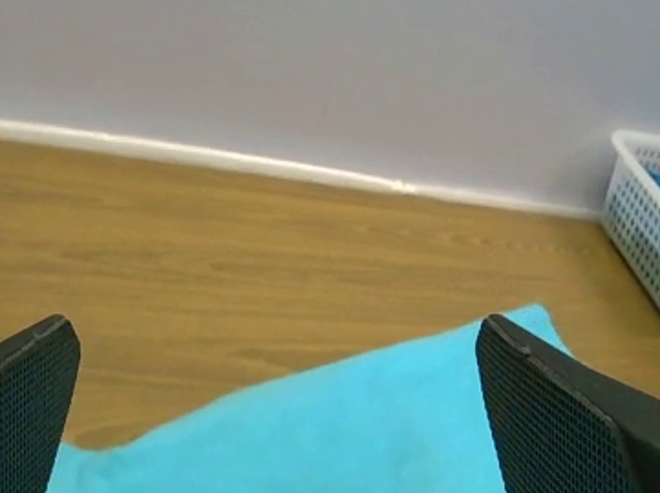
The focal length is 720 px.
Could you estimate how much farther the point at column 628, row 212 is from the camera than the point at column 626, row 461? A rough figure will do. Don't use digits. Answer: Sixty-eight centimetres.
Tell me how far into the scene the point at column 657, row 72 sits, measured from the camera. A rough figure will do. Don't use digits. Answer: Seventy-six centimetres.
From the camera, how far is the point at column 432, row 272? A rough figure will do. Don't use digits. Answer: Sixty-seven centimetres.
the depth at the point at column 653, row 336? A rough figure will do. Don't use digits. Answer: Seventy-one centimetres.
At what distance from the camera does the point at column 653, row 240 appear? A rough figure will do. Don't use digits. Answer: Seventy-three centimetres.
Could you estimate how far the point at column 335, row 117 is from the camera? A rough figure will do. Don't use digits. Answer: Seventy-two centimetres.
